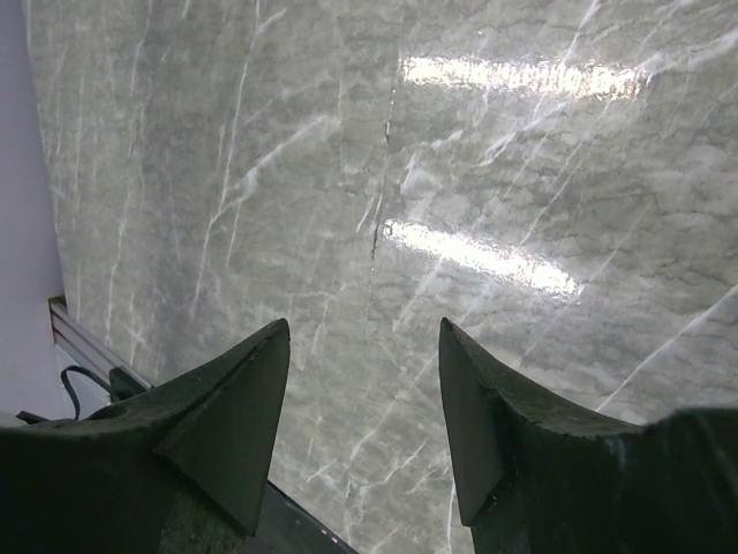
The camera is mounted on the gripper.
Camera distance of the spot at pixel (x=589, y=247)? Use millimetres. 197 mm
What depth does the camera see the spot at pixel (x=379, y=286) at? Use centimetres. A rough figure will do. 27 cm
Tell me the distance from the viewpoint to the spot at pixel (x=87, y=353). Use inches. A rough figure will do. 24 in
